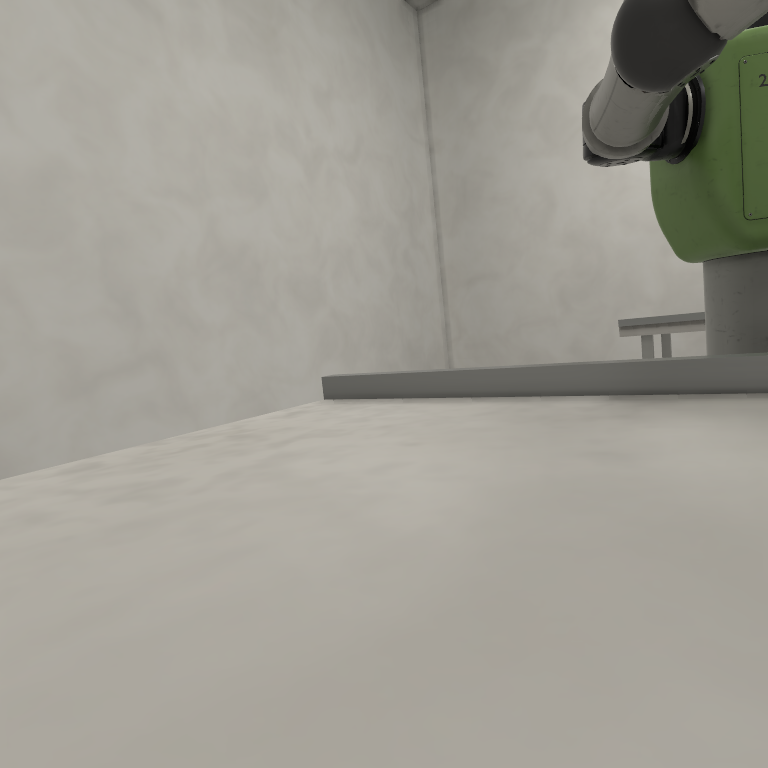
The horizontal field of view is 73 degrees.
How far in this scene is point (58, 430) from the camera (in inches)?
88.25

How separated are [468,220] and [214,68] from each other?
8.599 ft

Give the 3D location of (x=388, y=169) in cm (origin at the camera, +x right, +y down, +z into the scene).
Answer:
(3.8, -183.4, 441.2)

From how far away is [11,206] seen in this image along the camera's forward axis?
6.958 ft

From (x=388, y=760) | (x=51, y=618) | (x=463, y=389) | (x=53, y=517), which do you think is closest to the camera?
(x=388, y=760)

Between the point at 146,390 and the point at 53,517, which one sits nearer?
the point at 53,517

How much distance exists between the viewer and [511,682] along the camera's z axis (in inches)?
5.17

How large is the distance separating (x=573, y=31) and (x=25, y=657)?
5210mm

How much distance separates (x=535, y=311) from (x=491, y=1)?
270.9cm

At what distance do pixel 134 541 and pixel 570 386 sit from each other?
1.533ft

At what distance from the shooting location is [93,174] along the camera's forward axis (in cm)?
239.4

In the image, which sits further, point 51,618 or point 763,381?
point 763,381

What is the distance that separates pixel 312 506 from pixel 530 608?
0.493 ft

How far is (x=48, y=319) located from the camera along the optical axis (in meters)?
2.222

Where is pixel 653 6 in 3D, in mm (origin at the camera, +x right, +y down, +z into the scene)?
(219, -307, 420)

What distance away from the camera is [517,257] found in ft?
15.300

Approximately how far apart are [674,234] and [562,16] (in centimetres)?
440.8

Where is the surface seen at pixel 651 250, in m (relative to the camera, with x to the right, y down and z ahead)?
(2.103, -1.049, 4.056)

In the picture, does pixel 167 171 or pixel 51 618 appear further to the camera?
pixel 167 171

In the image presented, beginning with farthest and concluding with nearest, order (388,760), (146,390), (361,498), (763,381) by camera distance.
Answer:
(146,390) → (763,381) → (361,498) → (388,760)

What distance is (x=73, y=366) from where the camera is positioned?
2299 millimetres

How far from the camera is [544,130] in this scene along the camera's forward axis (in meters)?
4.382

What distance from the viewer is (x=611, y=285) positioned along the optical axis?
13.958 ft
